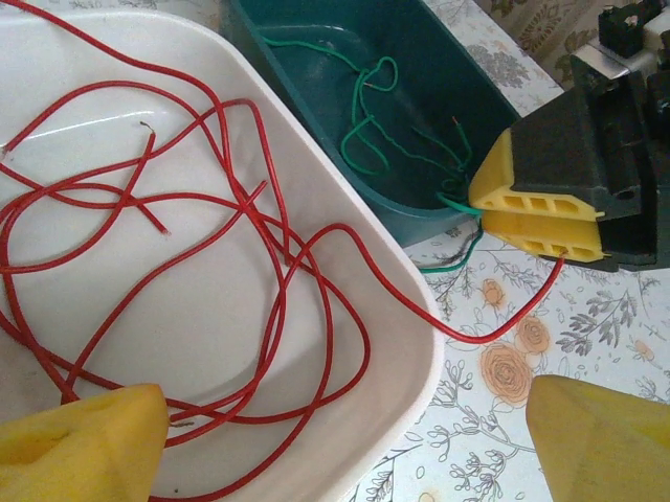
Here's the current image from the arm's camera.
Operator: Which one is less deep in the scene, the point at 16,173 or the point at 425,74?
Robot: The point at 16,173
